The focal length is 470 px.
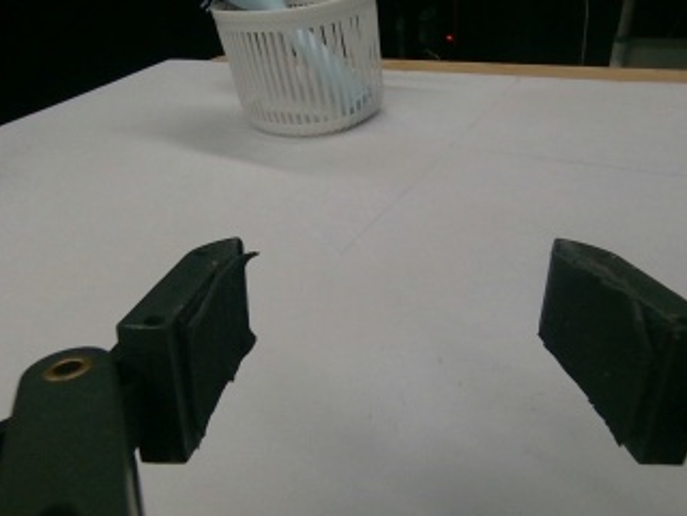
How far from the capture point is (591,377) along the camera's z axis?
8.5cm

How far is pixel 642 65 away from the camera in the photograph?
1.407m

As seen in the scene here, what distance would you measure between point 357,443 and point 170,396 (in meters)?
0.100

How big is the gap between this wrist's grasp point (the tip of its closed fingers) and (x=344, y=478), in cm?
7.5

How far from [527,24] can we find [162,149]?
4.960ft

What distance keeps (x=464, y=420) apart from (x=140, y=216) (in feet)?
0.800

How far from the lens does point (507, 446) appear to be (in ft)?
0.487

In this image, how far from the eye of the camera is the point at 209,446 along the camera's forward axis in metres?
0.165

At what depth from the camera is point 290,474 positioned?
153 millimetres

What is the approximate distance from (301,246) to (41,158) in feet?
1.028

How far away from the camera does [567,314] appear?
91mm

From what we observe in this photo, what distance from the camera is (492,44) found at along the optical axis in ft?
5.394

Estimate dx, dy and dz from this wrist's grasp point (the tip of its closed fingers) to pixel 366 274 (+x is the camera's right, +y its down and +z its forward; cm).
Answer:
(-0.1, 0.1, 11.3)

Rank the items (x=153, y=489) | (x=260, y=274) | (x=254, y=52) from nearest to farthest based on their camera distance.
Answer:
1. (x=153, y=489)
2. (x=260, y=274)
3. (x=254, y=52)

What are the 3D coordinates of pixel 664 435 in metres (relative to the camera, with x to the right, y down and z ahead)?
(0.051, 0.028, 0.072)

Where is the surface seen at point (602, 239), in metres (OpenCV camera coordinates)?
(0.124, -0.009, 0.219)

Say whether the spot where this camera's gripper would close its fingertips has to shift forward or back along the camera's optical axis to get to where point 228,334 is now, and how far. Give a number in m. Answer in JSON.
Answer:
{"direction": "back", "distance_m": 0.023}

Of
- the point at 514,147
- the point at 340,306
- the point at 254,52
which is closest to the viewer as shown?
the point at 340,306

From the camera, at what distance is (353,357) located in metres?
0.186

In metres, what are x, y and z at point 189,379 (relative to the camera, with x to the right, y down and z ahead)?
(-0.024, 0.019, 0.073)

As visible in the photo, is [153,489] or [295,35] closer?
[153,489]

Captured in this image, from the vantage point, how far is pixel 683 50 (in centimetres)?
132.7

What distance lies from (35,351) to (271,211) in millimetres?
140

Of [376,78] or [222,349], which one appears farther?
[376,78]

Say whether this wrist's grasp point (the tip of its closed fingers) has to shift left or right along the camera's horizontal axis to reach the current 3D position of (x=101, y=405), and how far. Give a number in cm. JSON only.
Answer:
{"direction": "left", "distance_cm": 4.3}

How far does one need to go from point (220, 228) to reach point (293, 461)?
0.161 meters

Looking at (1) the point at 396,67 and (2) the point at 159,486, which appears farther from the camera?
(1) the point at 396,67
